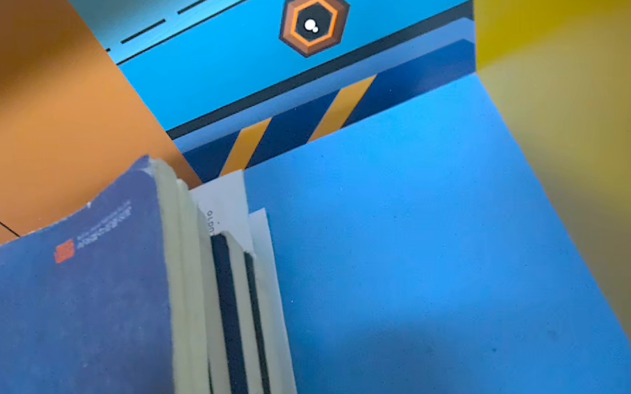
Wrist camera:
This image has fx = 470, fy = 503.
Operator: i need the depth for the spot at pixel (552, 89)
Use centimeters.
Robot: 14.1
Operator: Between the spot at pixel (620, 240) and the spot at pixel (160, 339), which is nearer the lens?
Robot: spot at pixel (160, 339)
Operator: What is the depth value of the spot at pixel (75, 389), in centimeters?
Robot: 10.0
